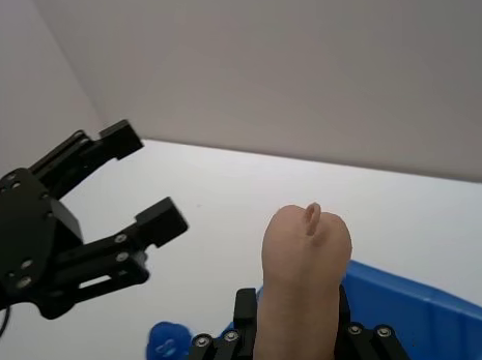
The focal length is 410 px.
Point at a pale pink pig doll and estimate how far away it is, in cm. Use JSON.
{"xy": [306, 249], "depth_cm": 13.6}
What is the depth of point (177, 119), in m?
0.765
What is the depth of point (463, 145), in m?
0.462
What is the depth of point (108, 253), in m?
0.177
